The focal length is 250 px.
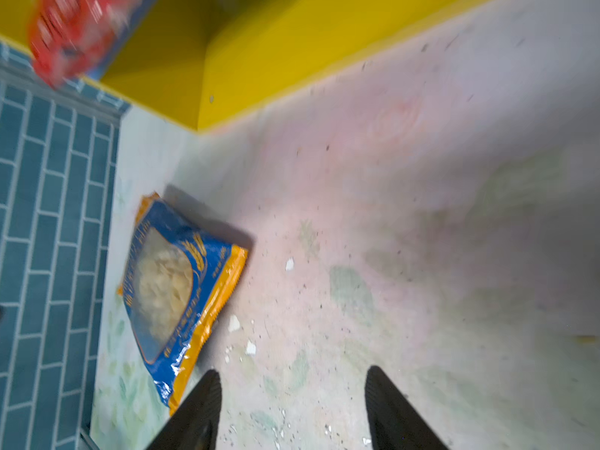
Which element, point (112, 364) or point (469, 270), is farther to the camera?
point (112, 364)

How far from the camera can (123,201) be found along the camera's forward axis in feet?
1.846

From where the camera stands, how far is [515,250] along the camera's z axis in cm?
14.5

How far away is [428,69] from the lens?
7.45 inches

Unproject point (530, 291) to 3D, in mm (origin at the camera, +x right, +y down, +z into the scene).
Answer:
(121, 33, 138)

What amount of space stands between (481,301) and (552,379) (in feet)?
0.139

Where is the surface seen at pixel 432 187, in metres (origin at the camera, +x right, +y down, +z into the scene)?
(0.088, -0.023, 0.175)

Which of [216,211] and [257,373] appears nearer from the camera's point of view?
[257,373]

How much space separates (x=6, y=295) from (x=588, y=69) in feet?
2.784

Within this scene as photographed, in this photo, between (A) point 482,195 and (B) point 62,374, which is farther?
(B) point 62,374

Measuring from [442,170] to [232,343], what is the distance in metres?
0.250

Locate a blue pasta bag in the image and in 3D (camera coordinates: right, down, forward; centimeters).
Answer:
(176, 287), at (-14.7, 7.1, 29.3)

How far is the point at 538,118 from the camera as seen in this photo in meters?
0.148

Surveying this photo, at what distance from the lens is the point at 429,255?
16.9cm

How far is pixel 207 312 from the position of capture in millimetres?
256

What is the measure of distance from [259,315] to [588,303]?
22.5cm

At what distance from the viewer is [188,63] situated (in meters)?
0.349

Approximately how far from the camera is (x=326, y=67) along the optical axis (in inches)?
9.50
